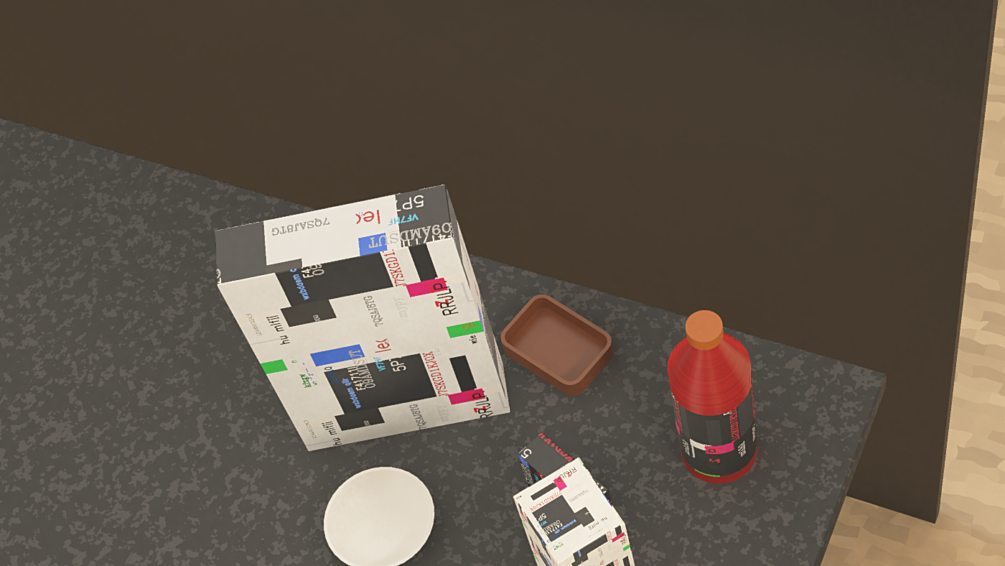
front-most of the tray @ (557, 345), the bottle @ (713, 401) ... The bottle.
the box @ (365, 317) range from camera ... 1.51 metres.
the bowl @ (379, 518) camera distance ... 1.64 metres.
depth at the surface at (522, 184) ... 2.15 metres.
nearest pick (the surface at (520, 325), the surface at (589, 211)) ... The surface at (520, 325).
viewer distance to the surface at (519, 64) ... 1.94 metres.
